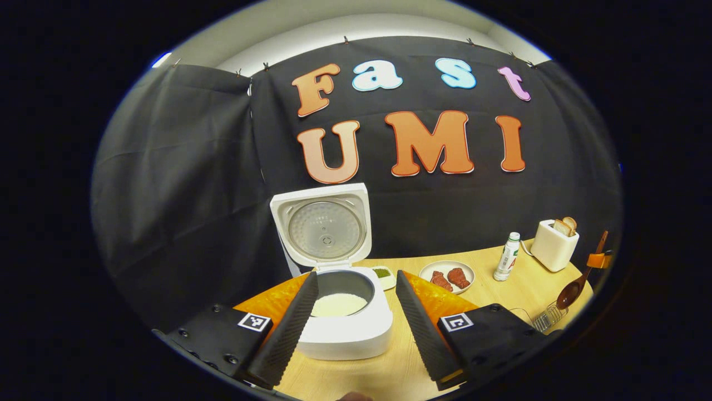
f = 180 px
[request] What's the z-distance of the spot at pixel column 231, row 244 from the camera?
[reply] 26.3 in
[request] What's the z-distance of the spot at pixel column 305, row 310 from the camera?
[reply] 3.9 in
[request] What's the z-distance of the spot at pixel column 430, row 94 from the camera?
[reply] 23.0 in
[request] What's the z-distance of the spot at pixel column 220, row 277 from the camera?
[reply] 21.6 in
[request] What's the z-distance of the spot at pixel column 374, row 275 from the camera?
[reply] 17.1 in
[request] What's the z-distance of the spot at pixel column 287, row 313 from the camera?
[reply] 3.0 in
